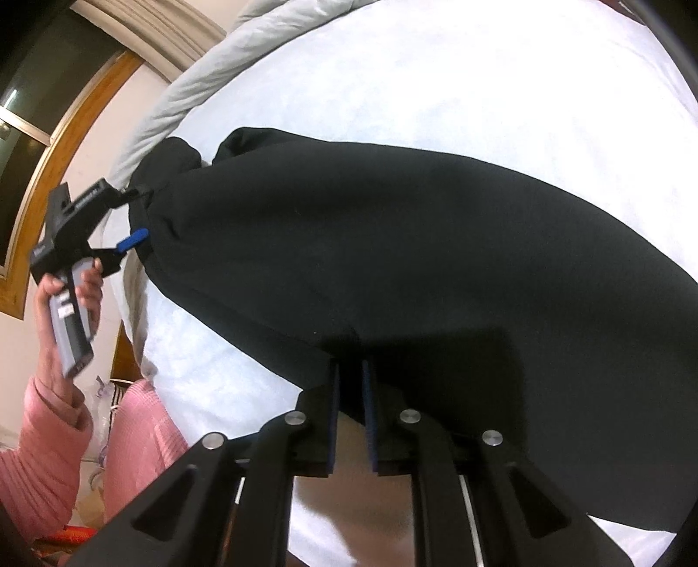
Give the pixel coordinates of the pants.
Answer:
[415, 244]

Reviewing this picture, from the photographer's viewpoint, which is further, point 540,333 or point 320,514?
point 320,514

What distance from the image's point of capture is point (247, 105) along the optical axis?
352mm

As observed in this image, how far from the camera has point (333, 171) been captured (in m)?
0.155

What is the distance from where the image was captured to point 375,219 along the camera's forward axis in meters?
0.148

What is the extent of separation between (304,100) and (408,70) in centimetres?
13.6

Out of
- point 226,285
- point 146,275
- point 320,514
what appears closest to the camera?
point 320,514

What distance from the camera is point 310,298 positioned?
0.155 m

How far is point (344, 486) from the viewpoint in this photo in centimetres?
12.5

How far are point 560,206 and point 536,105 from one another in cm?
12.0

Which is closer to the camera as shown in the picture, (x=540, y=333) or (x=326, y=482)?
(x=540, y=333)

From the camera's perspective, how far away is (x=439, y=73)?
0.642ft

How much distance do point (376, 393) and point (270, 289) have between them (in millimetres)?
105

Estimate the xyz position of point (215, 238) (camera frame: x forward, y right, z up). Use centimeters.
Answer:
(20.0, -11.1, 4.9)

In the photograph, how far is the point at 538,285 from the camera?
0.106 meters

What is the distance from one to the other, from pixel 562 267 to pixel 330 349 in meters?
0.128

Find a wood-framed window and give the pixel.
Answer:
(39, 144)

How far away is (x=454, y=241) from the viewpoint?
12.7 cm

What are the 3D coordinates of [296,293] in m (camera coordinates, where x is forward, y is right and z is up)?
(0.160, -0.032, 0.002)
